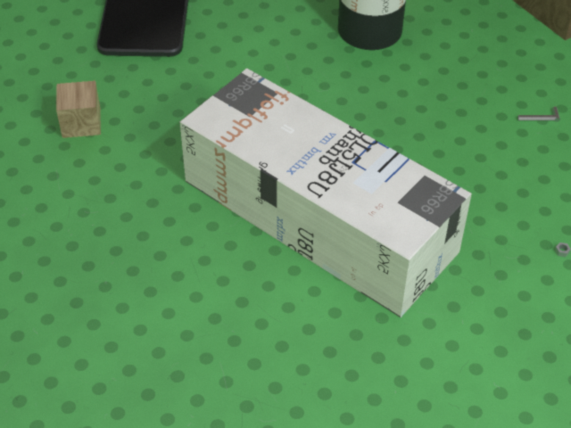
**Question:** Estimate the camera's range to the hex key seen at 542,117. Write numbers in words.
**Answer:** Ninety-one centimetres

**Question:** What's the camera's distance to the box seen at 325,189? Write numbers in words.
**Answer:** Seventy-six centimetres

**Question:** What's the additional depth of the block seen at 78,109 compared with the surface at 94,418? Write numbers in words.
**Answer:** Fifteen centimetres

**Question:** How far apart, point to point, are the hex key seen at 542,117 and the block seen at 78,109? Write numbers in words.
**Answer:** Thirty-nine centimetres

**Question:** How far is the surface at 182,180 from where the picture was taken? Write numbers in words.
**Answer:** Eighty-six centimetres

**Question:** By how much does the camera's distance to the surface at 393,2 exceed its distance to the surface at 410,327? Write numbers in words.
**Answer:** Sixteen centimetres

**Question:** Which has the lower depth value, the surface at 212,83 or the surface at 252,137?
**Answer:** The surface at 252,137

